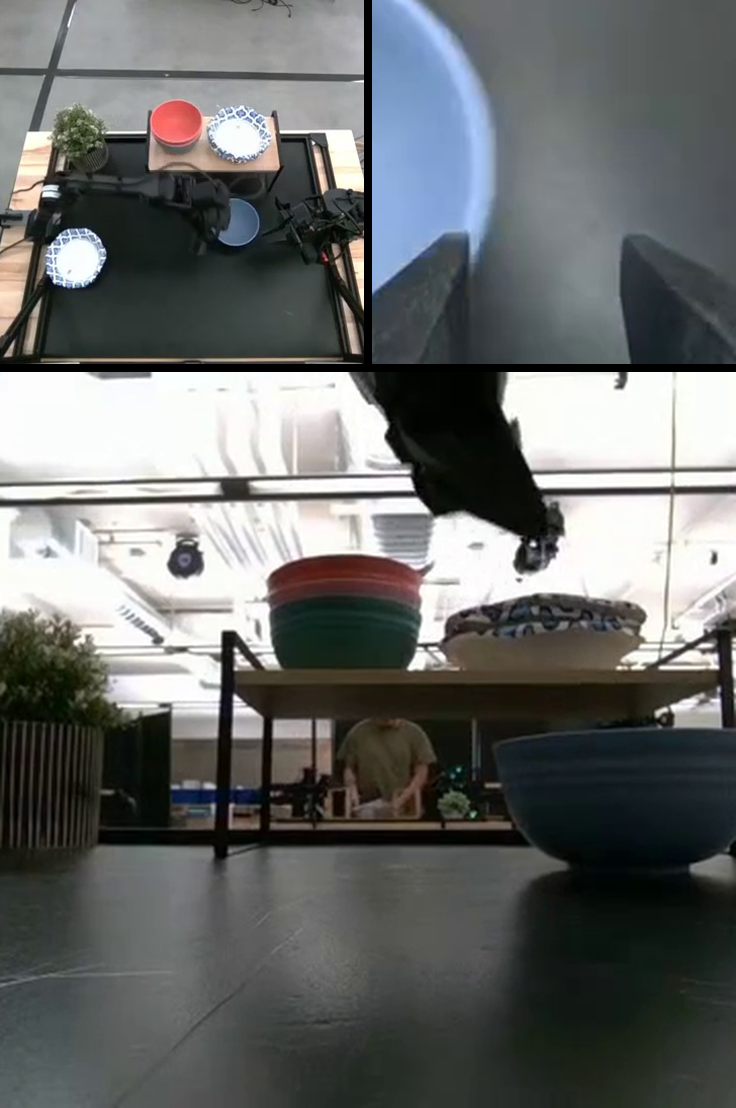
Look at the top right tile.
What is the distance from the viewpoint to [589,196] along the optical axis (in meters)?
0.298

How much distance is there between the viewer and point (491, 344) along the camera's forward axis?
284mm

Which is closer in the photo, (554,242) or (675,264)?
(675,264)

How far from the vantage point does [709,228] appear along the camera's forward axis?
0.996 feet

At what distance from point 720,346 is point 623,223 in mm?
226

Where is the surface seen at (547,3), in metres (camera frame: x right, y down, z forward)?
(-0.003, -0.082, 0.308)

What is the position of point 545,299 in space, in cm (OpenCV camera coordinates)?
(-0.4, 4.9, 29.0)

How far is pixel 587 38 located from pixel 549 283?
0.109 metres

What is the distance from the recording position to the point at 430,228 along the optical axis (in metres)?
0.261

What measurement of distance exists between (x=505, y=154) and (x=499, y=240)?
0.037 meters

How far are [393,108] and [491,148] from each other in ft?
0.155

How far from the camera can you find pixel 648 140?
30.4cm

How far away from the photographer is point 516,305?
0.287 m

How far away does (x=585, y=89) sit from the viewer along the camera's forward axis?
304mm

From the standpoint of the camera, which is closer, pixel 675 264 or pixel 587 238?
pixel 675 264

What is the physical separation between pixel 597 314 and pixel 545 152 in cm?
7.2

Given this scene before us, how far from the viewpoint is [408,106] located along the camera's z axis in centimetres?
26.5

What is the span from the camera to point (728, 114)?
309mm

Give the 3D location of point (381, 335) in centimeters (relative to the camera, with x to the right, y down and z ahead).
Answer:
(-1.8, 1.6, 7.0)

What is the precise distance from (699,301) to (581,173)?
0.217m
